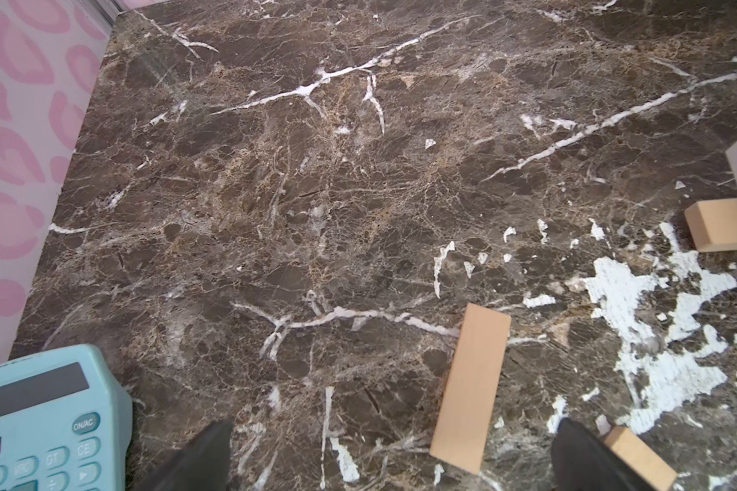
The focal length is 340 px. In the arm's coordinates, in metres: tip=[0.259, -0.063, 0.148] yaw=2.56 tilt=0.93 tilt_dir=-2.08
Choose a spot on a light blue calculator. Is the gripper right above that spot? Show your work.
Light blue calculator: at (34, 421)
Where the gripper would land: (411, 432)
Error right in the picture ≈ -0.242 m
Error up in the picture ≈ 0.006 m
Picture right, in the arm's axes = (cos(yaw), sin(yaw)) = (cos(2.56), sin(2.56)) = (-0.836, 0.549)
Picture up, in the arm's axes = (-sin(yaw), cos(yaw)) = (-0.549, -0.836)
Move = error right × picture right + error up × picture up = -0.242 × (-0.836, 0.549) + 0.006 × (-0.549, -0.836) = (0.199, -0.138) m
New position = tip + move = (0.259, -0.063) + (0.199, -0.138) = (0.458, -0.201) m
Distance to move = √(0.199² + (-0.138)²) = 0.242 m
Lined up (within 0.02 m)? 0.242 ≥ 0.02, so no
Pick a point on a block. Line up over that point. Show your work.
Block: at (461, 423)
Where the gripper would land: (411, 432)
Error right in the picture ≈ 0.030 m
Error up in the picture ≈ 0.005 m
Picture right, in the arm's axes = (cos(yaw), sin(yaw)) = (cos(2.56), sin(2.56)) = (-0.836, 0.549)
Picture up, in the arm's axes = (-sin(yaw), cos(yaw)) = (-0.549, -0.836)
Move = error right × picture right + error up × picture up = 0.030 × (-0.836, 0.549) + 0.005 × (-0.549, -0.836) = (-0.028, 0.012) m
New position = tip + move = (0.259, -0.063) + (-0.028, 0.012) = (0.231, -0.051) m
Distance to move = √((-0.028)² + 0.012²) = 0.030 m
Lined up before the move (within 0.02 m)? 0.030 ≥ 0.02, so no
